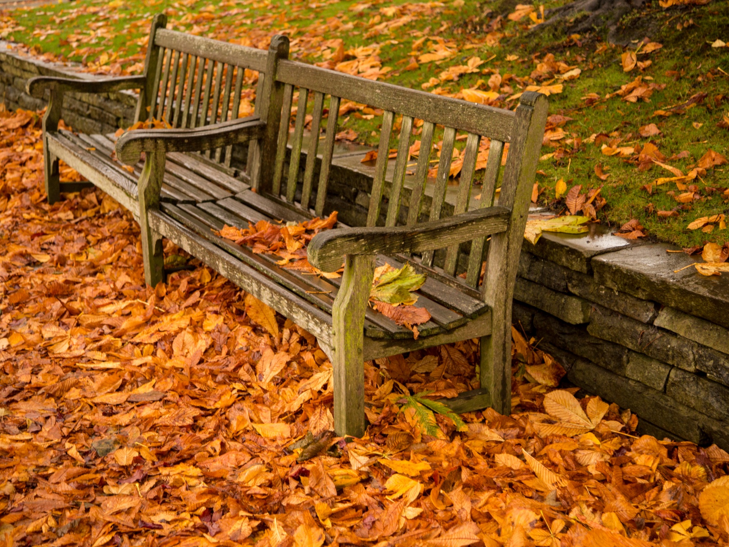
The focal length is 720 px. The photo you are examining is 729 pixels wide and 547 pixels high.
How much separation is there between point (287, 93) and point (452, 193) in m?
0.98

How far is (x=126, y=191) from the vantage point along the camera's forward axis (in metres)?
3.70

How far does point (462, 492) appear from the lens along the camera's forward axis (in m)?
2.18

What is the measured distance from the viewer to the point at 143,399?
108 inches

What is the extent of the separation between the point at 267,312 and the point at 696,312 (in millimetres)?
1779

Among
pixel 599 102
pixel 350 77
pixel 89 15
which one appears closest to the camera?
pixel 350 77

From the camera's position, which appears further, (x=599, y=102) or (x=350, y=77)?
(x=599, y=102)

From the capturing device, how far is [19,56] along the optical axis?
6.69 m

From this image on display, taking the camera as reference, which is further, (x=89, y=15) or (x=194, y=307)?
(x=89, y=15)

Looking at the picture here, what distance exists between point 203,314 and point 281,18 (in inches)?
170

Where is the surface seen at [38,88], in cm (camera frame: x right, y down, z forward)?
(-203, -115, 448)

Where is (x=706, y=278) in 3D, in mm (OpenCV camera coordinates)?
(1129, 16, 2374)

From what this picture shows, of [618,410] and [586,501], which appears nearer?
[586,501]

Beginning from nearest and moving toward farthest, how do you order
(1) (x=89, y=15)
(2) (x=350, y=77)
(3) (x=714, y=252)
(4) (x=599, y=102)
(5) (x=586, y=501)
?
(5) (x=586, y=501) → (3) (x=714, y=252) → (2) (x=350, y=77) → (4) (x=599, y=102) → (1) (x=89, y=15)

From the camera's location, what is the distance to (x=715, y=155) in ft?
10.3

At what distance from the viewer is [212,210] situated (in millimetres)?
3443

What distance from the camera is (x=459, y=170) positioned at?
347 centimetres

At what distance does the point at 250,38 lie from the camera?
636 cm

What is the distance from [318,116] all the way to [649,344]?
69.0 inches

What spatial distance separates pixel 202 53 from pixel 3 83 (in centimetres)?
393

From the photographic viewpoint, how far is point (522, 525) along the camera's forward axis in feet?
6.61

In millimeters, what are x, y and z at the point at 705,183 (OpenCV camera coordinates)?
(1441, -380, 3040)

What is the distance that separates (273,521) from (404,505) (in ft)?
1.26
